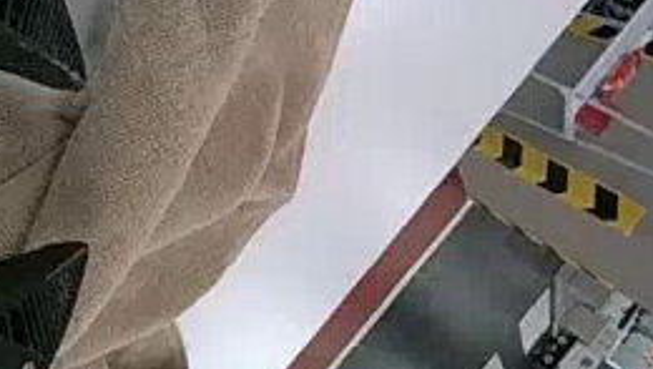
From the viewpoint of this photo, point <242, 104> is one foot away.
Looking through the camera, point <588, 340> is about twenty-seven feet away.
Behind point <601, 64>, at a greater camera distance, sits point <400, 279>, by four feet.
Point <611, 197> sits seven feet from the camera.
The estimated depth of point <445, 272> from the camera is twelve feet.
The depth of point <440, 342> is fourteen feet.
